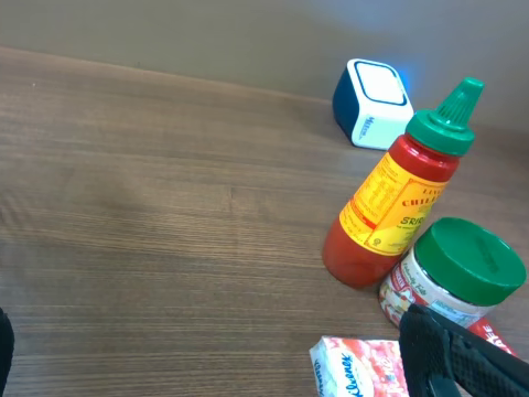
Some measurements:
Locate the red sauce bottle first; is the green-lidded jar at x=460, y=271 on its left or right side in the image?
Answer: right
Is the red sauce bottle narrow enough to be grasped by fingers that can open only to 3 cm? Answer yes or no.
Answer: no
